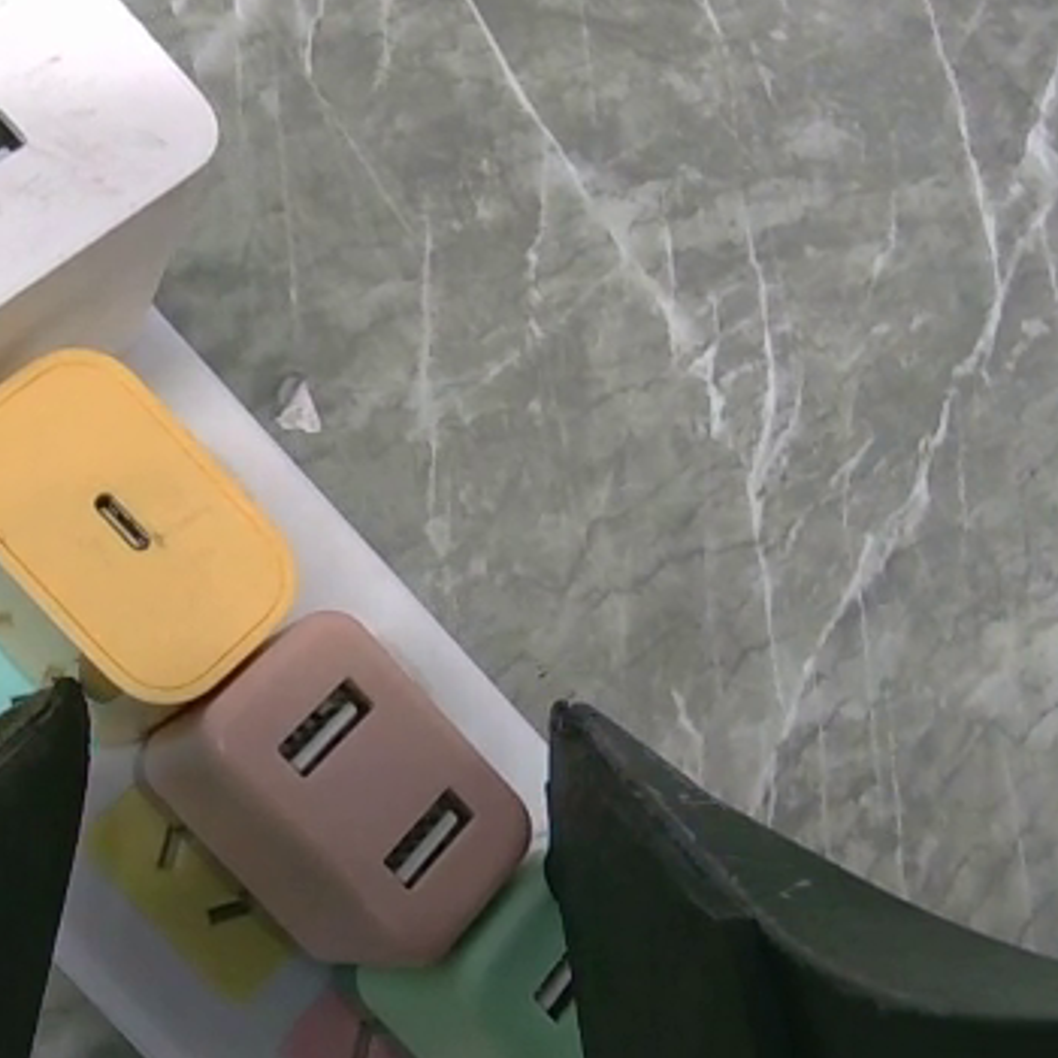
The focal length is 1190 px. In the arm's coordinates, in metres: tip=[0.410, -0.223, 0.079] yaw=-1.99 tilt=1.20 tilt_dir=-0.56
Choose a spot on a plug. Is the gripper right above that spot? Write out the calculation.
Plug: pixel (321, 772)
Where the gripper would land: (314, 722)
Offset right in the image: about -0.002 m
Offset up in the image: about -0.008 m
Image right, in the arm's axes = (cos(yaw), sin(yaw)) = (cos(-1.99), sin(-1.99)) = (-0.407, -0.913)
Image up, in the arm's axes = (-sin(yaw), cos(yaw)) = (0.913, -0.407)
Move = offset right * image right + offset up * image up = -0.002 * (-0.407, -0.913) + (-0.008) * (0.913, -0.407) = (-0.006, 0.005) m
Target = tip + move = (0.410, -0.223) + (-0.006, 0.005) = (0.404, -0.218) m
Length of the move = sqrt((-0.006)^2 + 0.005^2) = 0.008 m
Lined up (within 0.02 m)? 0.008 < 0.02, so yes
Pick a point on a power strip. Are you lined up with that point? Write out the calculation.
Power strip: pixel (240, 1020)
Where the gripper would land: (314, 722)
Offset right in the image: about 0.003 m
Offset up in the image: about -0.038 m
Image right, in the arm's axes = (cos(yaw), sin(yaw)) = (cos(-1.99), sin(-1.99)) = (-0.407, -0.913)
Image up, in the arm's axes = (-sin(yaw), cos(yaw)) = (0.913, -0.407)
Move = offset right * image right + offset up * image up = 0.003 * (-0.407, -0.913) + (-0.038) * (0.913, -0.407) = (-0.036, 0.013) m
Target = tip + move = (0.410, -0.223) + (-0.036, 0.013) = (0.374, -0.210) m
Length of the move = sqrt((-0.036)^2 + 0.013^2) = 0.038 m
Lined up (within 0.02 m)? 0.038 >= 0.02, so no
